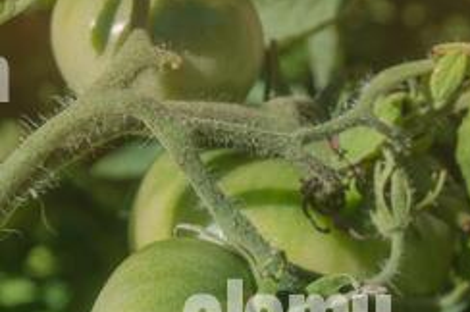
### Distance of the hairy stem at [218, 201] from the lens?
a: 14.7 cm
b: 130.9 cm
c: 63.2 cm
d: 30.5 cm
c

